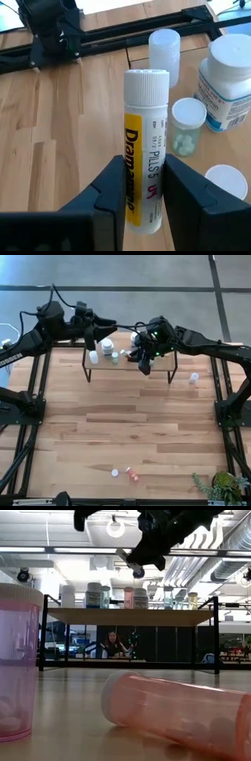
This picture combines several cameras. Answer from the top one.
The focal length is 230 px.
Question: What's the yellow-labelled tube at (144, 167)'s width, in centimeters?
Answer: Best guess: 1.7 centimeters.

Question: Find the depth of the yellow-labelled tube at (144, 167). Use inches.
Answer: Close to 3.7 inches.

